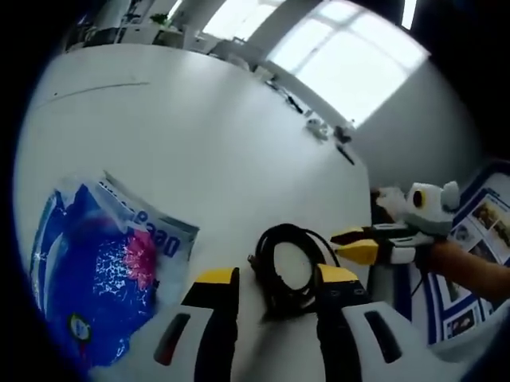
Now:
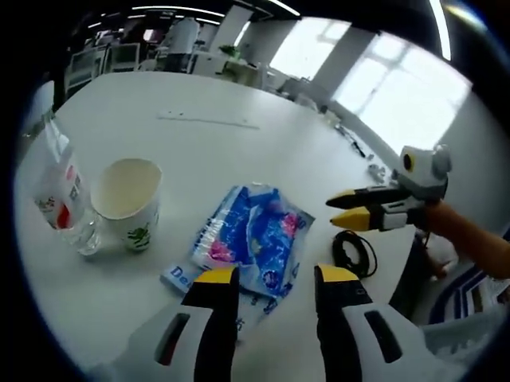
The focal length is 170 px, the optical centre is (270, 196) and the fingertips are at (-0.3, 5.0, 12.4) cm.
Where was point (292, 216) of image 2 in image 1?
[139, 235]
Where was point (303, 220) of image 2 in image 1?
[171, 236]
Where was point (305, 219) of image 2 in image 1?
[177, 233]
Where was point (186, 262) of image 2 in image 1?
out of view
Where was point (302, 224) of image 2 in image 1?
[172, 246]
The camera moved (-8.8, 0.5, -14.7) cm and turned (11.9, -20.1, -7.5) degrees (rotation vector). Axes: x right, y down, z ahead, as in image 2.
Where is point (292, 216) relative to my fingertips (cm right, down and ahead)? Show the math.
In image 1: (139, 235)
Lens distortion: too large to triangulate
Depth by eye ≈ 25.2 cm
Right of the camera = (x - centre x) * depth / focal length = (292 - 270) * 25.2 / 170 = 3.3 cm
Down from the camera = (y - centre y) * depth / focal length = (216 - 196) * 25.2 / 170 = 3.0 cm
Offset = (right, down, depth) - fingertips = (3.3, 3.0, 25.2) - (-0.3, 5.0, 12.4) = (3.6, -2.0, 12.8) cm
Would closing now pinch that exact spot? no
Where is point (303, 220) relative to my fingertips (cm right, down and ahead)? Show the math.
In image 1: (171, 236)
Lens distortion: too large to triangulate
Depth by eye ≈ 26.6 cm
Right of the camera = (x - centre x) * depth / focal length = (303 - 270) * 26.6 / 170 = 5.2 cm
Down from the camera = (y - centre y) * depth / focal length = (220 - 196) * 26.6 / 170 = 3.8 cm
Offset = (right, down, depth) - fingertips = (5.2, 3.8, 26.6) - (-0.3, 5.0, 12.4) = (5.5, -1.2, 14.2) cm
Would closing now pinch that exact spot? no
